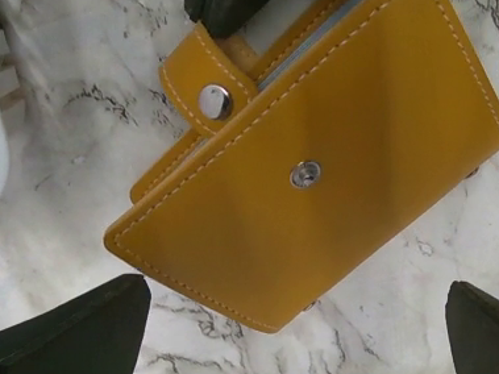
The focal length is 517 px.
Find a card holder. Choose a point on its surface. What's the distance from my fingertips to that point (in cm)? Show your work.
Where the fingertips would meet: at (292, 296), depth ≈ 14.9 cm
Card holder: at (311, 146), depth ≈ 13.0 cm
Ahead = object depth − fingertip depth = 13.0 − 14.9 = -1.9 cm
Right of the fingertips ≈ 0.6 cm
Down from the fingertips ≈ -4.0 cm
Total distance = √(ahead² + right² + down²) = √((-1.9)² + 0.6² + (-4.0)²) = 4.5 cm
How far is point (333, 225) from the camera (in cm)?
15.1
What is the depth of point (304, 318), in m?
0.202
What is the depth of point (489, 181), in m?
0.184
